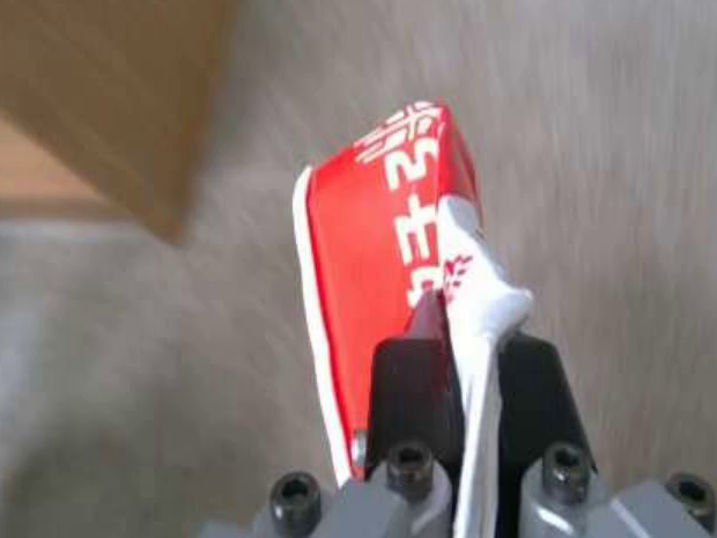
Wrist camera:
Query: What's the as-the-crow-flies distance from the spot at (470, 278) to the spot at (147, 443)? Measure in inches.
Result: Around 17.8in.
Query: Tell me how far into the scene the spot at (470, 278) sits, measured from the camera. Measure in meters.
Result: Its depth is about 0.127m.
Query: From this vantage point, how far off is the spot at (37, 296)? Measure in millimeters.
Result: About 589mm.
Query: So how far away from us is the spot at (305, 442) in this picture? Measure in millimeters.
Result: 449mm.
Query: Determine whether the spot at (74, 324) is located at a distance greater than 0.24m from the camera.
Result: Yes.
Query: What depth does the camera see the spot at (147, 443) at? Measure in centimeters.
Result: 50.8cm from the camera.
